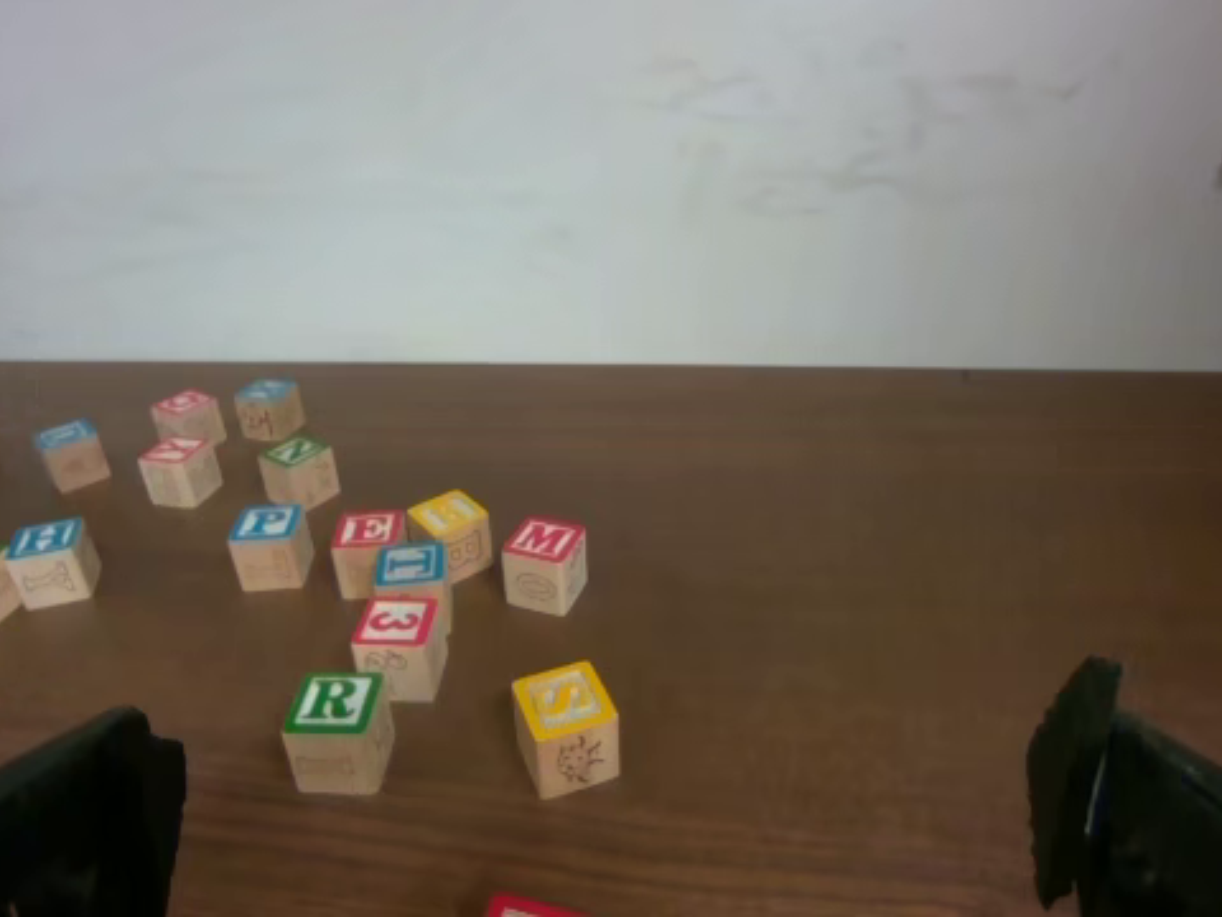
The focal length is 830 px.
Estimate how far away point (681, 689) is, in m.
0.34
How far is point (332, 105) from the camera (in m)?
0.57
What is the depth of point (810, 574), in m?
0.40
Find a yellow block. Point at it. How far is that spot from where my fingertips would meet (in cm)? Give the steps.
Where the fingertips would meet: at (561, 759), depth: about 9.5 cm
Yellow block: at (561, 696), depth: about 29.4 cm
Forward = object depth - fingertip depth = 29.4 - 9.5 = 19.9 cm
Right of the fingertips: about 0.0 cm
Down from the fingertips: about 5.1 cm
Straight-line distance = sqrt(forward^2 + right^2 + down^2) = sqrt(19.9^2 + 0.0^2 + 5.1^2) = 20.5 cm
